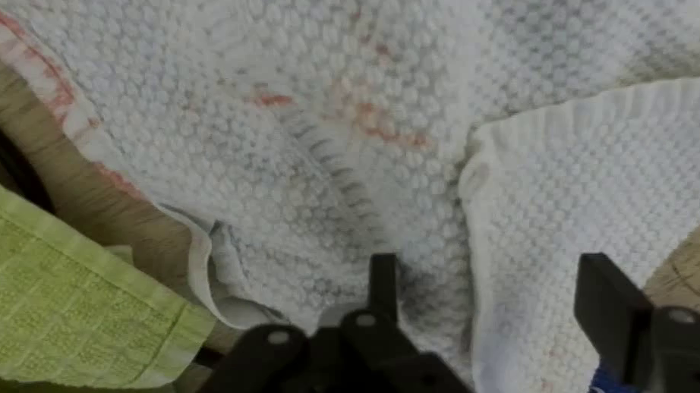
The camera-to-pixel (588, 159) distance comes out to 15.8 centimeters.
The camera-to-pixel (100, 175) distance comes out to 18.3 centimeters.
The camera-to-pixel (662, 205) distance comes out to 17.1 centimeters.
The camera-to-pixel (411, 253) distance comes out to 15.6 centimeters.
